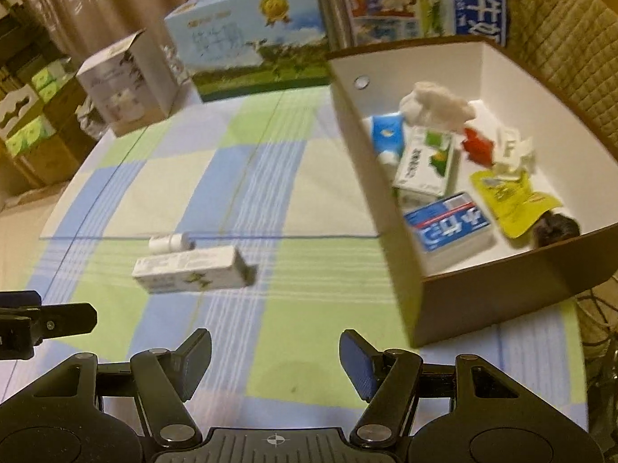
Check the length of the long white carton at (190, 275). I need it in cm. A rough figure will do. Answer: 14 cm
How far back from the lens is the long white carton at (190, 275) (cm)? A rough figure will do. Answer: 33 cm
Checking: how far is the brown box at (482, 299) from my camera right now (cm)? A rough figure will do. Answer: 19 cm
